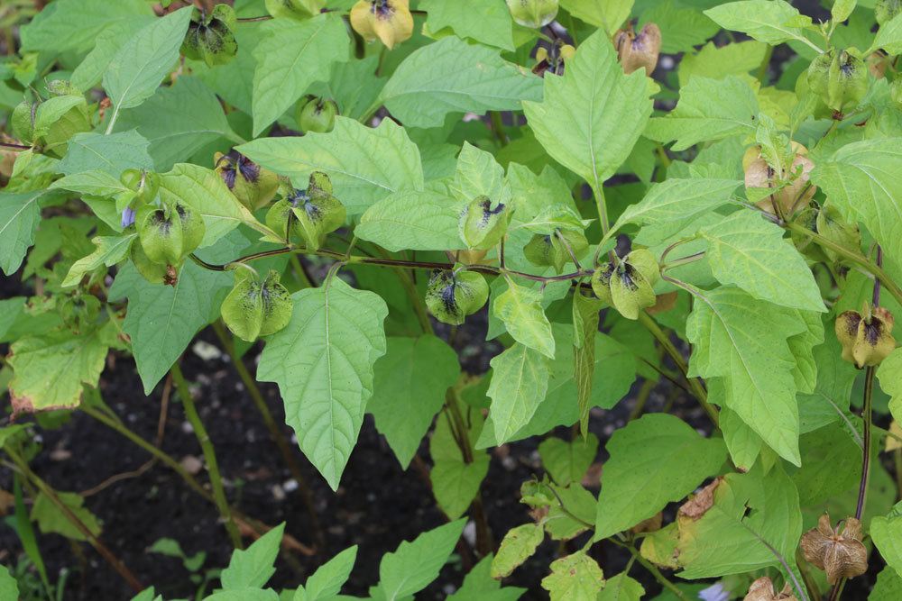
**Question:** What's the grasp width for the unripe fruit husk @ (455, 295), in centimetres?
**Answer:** 2.9

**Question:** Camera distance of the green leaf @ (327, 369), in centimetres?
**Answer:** 63.8

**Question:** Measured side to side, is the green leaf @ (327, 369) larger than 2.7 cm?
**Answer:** Yes

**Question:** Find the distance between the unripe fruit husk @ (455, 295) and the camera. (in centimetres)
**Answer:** 63.0

